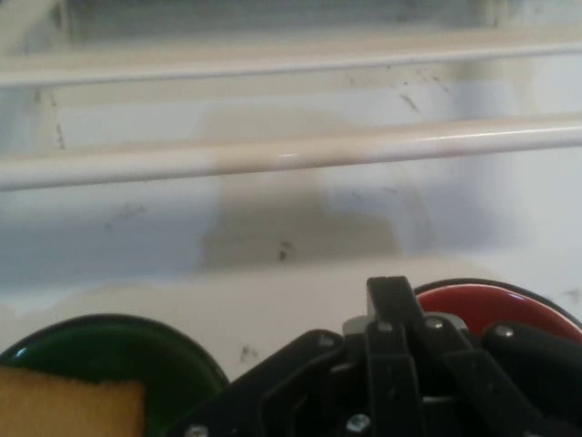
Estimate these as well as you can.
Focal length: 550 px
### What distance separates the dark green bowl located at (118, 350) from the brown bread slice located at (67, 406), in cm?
The distance is about 3.6cm.

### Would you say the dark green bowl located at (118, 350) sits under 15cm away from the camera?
nope

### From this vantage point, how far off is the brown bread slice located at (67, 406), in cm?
Depth: 28.1cm.

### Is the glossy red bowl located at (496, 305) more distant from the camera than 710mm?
nope

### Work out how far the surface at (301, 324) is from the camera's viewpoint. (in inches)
Estimated at 14.1in.

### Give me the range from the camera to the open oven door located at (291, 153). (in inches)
Close to 10.8in.

